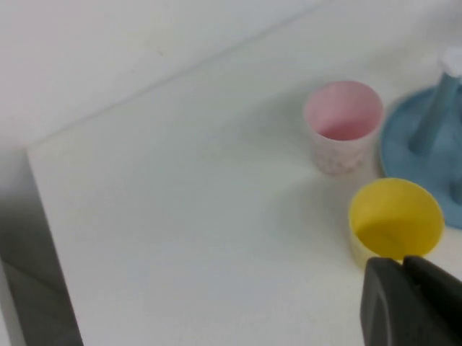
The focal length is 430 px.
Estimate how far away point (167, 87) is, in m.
0.61
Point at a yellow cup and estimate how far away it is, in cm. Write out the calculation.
Position in the image: (395, 219)
Opposite edges: (350, 227), (441, 211)
Size in pixels = √((441 − 350)² + (227 − 211)²) = 92 px
Actual size ≈ 9.1 cm
Depth = focal length × actual size ÷ size in pixels = 430 × 9.1 ÷ 92 = 42.5 cm
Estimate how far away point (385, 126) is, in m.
0.53
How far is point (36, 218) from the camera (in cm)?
71.1
